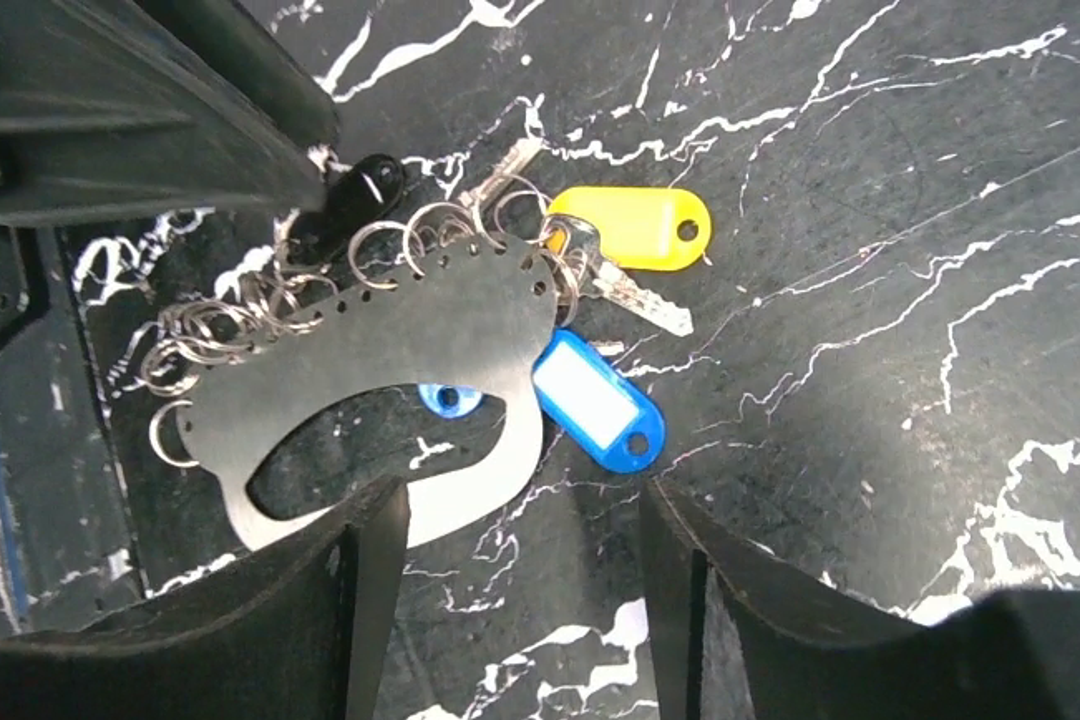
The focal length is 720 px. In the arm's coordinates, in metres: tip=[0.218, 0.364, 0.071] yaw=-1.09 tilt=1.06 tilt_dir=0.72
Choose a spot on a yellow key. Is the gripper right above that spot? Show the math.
Yellow key: at (651, 223)
Where the gripper would land: (604, 494)
Offset right in the picture ≈ 0.017 m
Offset up in the picture ≈ 0.072 m
Picture right, in the arm's axes = (cos(yaw), sin(yaw)) = (cos(-1.09), sin(-1.09)) = (0.462, -0.887)
Picture up, in the arm's axes = (-sin(yaw), cos(yaw)) = (0.887, 0.462)
Move = offset right · picture right + offset up · picture up = 0.017 · (0.462, -0.887) + 0.072 · (0.887, 0.462) = (0.072, 0.018) m
Goal = tip + move = (0.218, 0.364) + (0.072, 0.018) = (0.290, 0.382) m
Distance to move = √(0.072² + 0.018²) = 0.074 m
Lined up (within 0.02 m)? 0.074 ≥ 0.02, so no
